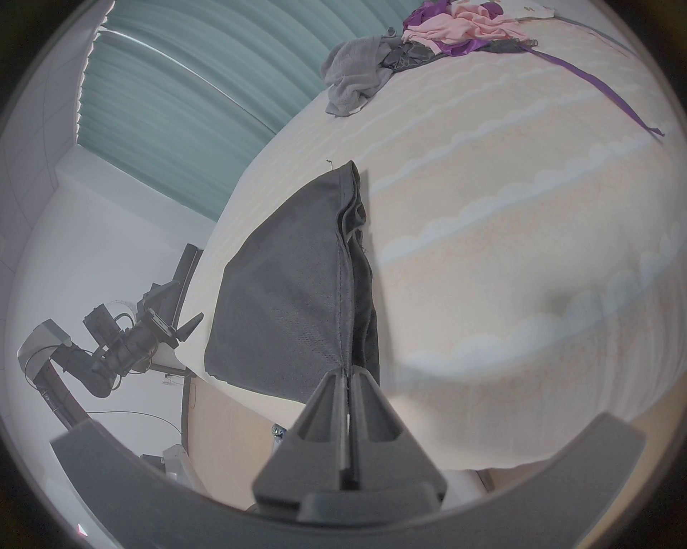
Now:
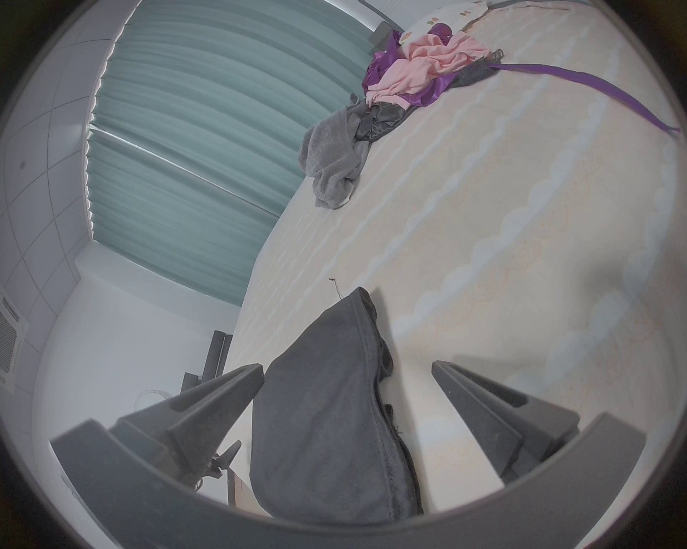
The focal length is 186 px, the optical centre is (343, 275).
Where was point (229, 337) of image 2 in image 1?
[200, 251]
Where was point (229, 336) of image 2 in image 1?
[201, 250]
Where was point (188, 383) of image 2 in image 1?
[154, 293]
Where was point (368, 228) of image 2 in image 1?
[372, 126]
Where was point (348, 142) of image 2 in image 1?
[373, 64]
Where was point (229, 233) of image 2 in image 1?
[220, 143]
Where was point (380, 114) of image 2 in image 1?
[411, 51]
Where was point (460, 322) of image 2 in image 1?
[432, 172]
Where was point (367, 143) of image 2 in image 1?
[391, 71]
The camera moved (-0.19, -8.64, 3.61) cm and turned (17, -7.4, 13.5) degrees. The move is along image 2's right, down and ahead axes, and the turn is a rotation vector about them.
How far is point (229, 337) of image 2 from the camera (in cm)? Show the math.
Same point in image 1: (200, 251)
Lens distortion: too large to triangulate
Depth ≈ 218.0 cm
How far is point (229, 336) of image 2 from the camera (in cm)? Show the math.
Same point in image 1: (201, 250)
Lens distortion: too large to triangulate
Depth ≈ 219.4 cm
